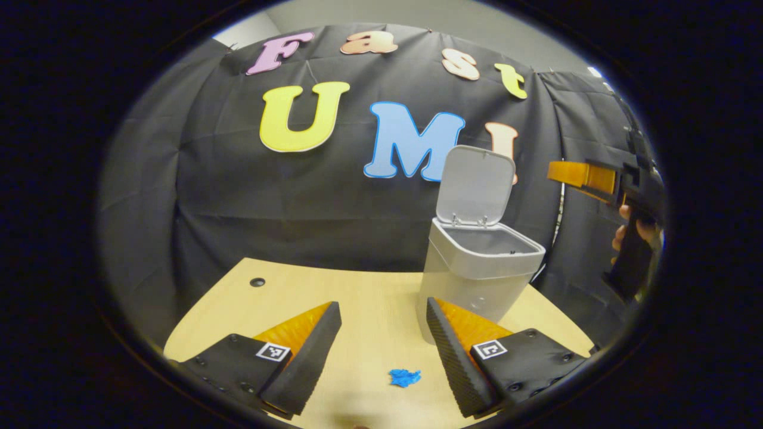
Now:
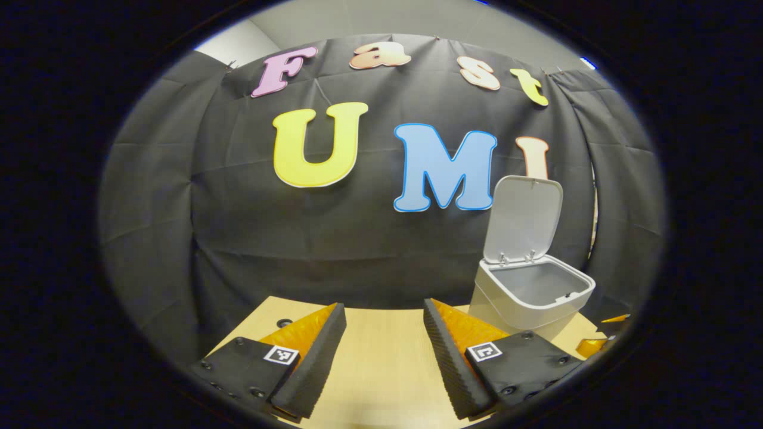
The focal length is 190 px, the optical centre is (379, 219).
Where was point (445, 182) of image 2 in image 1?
[412, 154]
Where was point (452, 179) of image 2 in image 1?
[418, 152]
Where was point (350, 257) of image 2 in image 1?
[321, 217]
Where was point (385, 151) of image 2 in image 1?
[361, 124]
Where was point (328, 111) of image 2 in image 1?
[313, 88]
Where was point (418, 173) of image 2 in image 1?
[388, 144]
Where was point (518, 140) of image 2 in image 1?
[488, 125]
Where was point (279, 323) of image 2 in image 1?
[252, 282]
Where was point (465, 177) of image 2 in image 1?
[431, 151]
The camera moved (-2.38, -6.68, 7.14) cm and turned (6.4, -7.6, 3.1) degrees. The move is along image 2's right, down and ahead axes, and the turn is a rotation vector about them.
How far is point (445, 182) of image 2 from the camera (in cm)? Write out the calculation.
Match in image 1: (412, 154)
Lens distortion: too large to triangulate
Depth ≈ 60.9 cm
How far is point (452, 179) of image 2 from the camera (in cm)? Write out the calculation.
Match in image 1: (418, 152)
Lens distortion: too large to triangulate
Depth ≈ 60.8 cm
